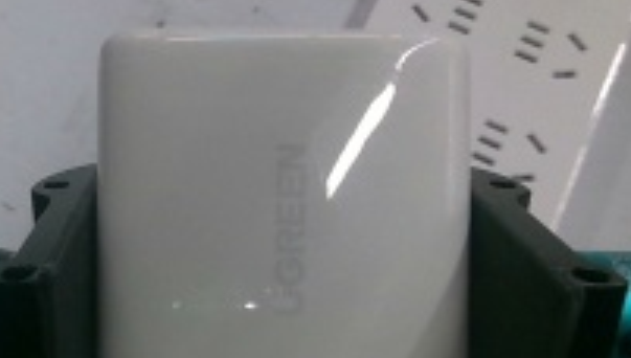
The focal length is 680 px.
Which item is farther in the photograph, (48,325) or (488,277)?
(488,277)

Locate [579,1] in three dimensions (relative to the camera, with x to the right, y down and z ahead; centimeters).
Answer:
(9.5, -6.5, 27.1)

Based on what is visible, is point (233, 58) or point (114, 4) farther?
point (114, 4)

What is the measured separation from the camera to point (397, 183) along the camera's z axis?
0.310 ft

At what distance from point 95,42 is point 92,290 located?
0.201m

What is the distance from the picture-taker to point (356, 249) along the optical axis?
0.093 meters

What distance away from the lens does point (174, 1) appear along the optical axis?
28.3cm

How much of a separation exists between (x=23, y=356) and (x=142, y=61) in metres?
0.042

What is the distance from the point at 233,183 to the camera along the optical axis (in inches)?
3.59

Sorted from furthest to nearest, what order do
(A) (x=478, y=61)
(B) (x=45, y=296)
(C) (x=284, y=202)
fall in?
(A) (x=478, y=61) → (C) (x=284, y=202) → (B) (x=45, y=296)

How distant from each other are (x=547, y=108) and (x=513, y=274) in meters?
0.178

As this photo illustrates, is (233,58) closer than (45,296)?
No

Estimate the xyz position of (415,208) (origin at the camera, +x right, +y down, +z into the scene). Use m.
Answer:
(0.013, 0.004, 0.095)

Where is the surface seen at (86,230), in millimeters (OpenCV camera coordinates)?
(-31, 7, 88)

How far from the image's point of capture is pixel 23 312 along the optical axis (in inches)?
2.81

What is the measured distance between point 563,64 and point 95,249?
212 millimetres

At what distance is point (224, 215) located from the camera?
0.091m

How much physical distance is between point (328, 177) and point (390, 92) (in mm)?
14

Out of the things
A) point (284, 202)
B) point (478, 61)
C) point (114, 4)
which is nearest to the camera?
point (284, 202)

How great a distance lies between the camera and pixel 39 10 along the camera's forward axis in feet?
0.893

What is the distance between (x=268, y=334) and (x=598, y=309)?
39mm

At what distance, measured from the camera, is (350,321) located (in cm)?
9.3

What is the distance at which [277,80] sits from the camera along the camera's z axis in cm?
9.3
